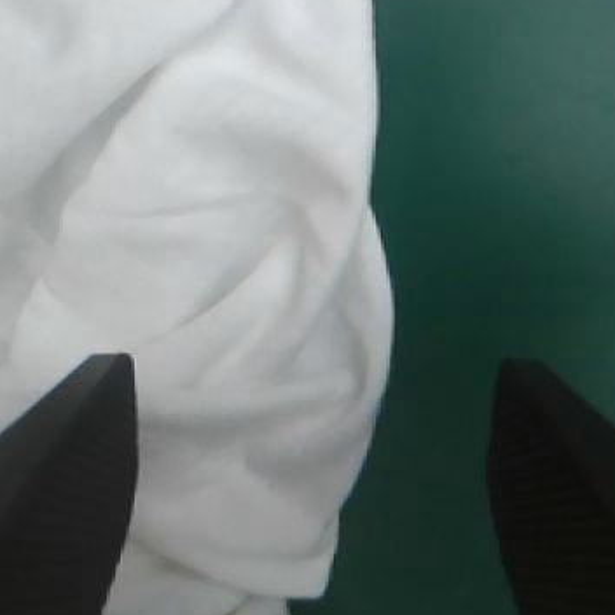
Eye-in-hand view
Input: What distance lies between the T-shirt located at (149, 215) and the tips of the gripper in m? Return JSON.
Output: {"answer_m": 0.039}
